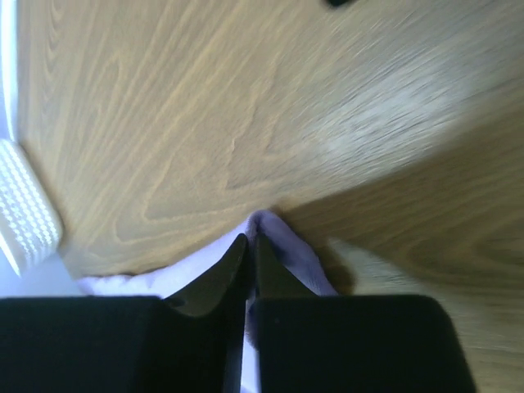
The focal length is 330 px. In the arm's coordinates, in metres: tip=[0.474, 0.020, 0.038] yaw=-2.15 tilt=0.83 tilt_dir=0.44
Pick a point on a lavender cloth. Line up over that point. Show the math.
Lavender cloth: at (299, 255)
Where the gripper would land: (267, 231)
Gap right in the image ~ 0.017 m
Gap up in the image ~ -0.007 m
Image right, in the arm's axes = (cos(yaw), sin(yaw)) = (cos(-2.15), sin(-2.15)) = (-0.547, -0.837)
Image up, in the arm's axes = (-sin(yaw), cos(yaw)) = (0.837, -0.547)
Move = gap right * image right + gap up * image up = 0.017 * (-0.547, -0.837) + (-0.007) * (0.837, -0.547) = (-0.015, -0.010) m
Target = tip + move = (0.474, 0.020) + (-0.015, -0.010) = (0.459, 0.010) m
Distance to move = sqrt((-0.015)**2 + (-0.010)**2) = 0.018 m
Lined up to begin with (within 0.02 m)? 0.018 < 0.02, so yes
